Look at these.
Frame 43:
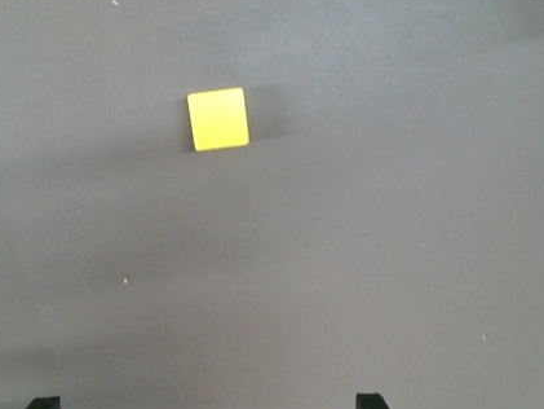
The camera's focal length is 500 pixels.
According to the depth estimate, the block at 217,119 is 44.2 cm from the camera.
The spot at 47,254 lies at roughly 51.1 cm from the camera.
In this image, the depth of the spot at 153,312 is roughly 53.0 cm.
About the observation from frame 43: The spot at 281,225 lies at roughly 51.3 cm from the camera.
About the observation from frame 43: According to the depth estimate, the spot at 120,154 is 49.2 cm from the camera.
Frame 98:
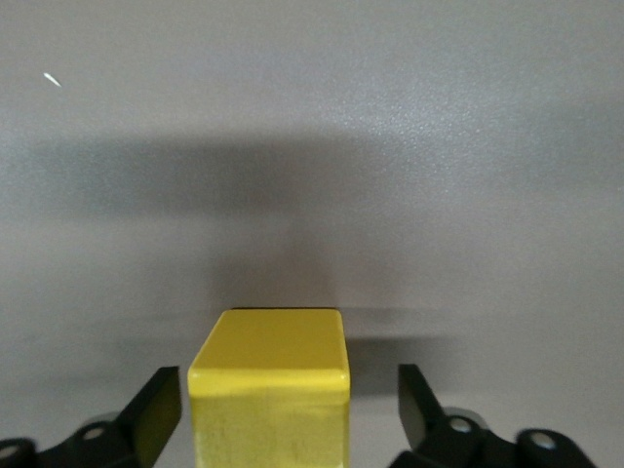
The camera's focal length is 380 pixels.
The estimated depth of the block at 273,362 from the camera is 12.0 cm.
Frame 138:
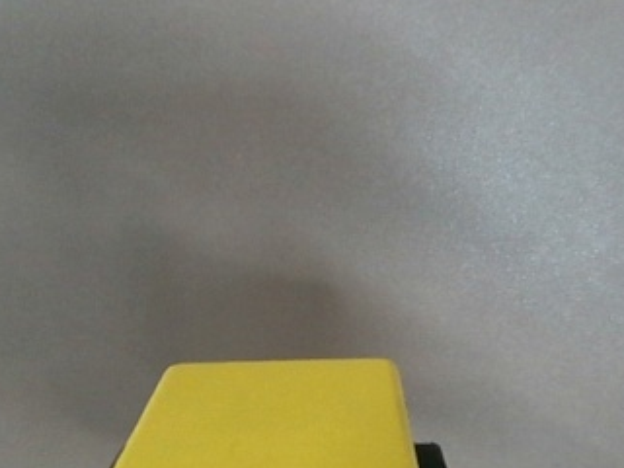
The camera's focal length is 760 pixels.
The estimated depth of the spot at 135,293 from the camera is 21.5 cm.
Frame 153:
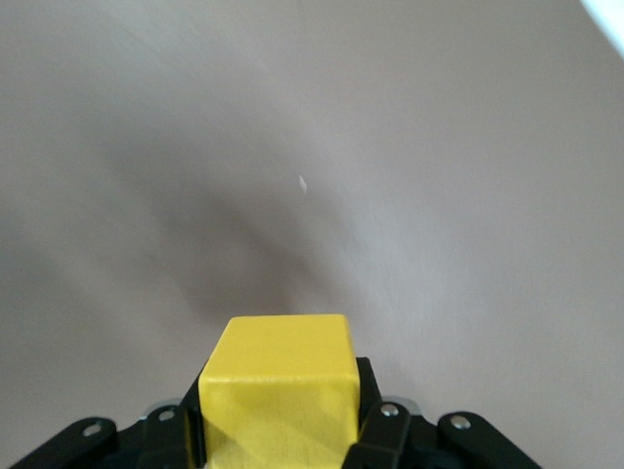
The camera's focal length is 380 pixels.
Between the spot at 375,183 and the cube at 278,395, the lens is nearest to the cube at 278,395.
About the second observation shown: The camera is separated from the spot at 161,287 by 15.7 cm.
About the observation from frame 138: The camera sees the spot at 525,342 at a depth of 21.3 cm.
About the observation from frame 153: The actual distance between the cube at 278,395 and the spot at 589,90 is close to 26.7 cm.
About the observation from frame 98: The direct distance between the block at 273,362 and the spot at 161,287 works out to 6.6 cm.
